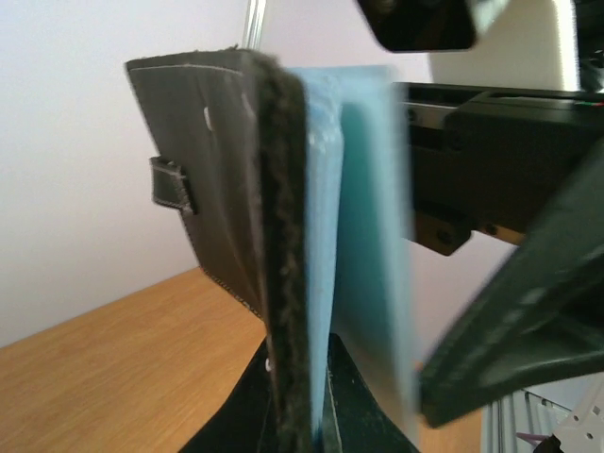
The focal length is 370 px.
I want the depth gap: how far behind point column 55, row 327 is point column 149, row 272, in mm? Answer in a sentence. Relative to the camera, point column 149, row 272 is deeper than point column 55, row 327 by 169mm.
Point column 526, row 287 closer than point column 117, row 291? Reply YES or NO. YES
How far away does point column 321, row 15 sit from the point where this was shot, in mm? Answer in a sentence. The distance from the camera to point column 321, row 15 is 762mm.
Need to know the nearer one: point column 557, row 275 or point column 399, row 100. Answer in a sentence. Of point column 557, row 275 and point column 399, row 100, the lower depth value goes to point column 557, row 275.
How far is point column 321, row 15 from point column 557, row 275, in mm? Answer in a sentence. The direct distance between point column 321, row 15 and point column 557, row 275 works out to 816mm.
